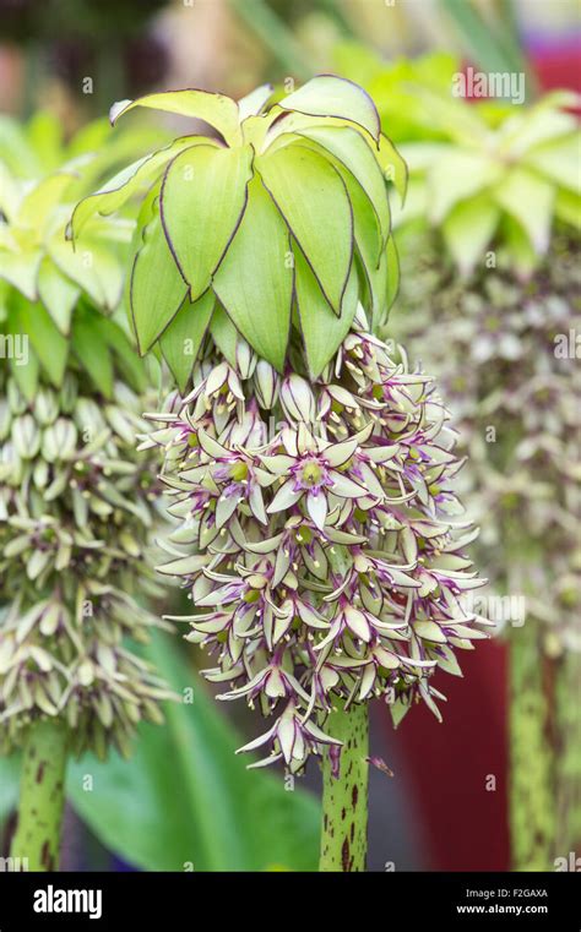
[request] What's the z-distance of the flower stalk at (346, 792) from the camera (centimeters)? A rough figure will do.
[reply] about 39 centimetres
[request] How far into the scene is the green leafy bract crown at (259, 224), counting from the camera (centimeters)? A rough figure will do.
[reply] about 37 centimetres
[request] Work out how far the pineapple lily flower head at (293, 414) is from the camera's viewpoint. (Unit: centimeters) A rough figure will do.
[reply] about 37 centimetres
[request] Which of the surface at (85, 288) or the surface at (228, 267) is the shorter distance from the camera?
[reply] the surface at (228, 267)
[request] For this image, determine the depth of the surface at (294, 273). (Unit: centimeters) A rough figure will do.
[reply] about 37 centimetres
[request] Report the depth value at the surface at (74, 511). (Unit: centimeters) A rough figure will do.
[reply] about 44 centimetres
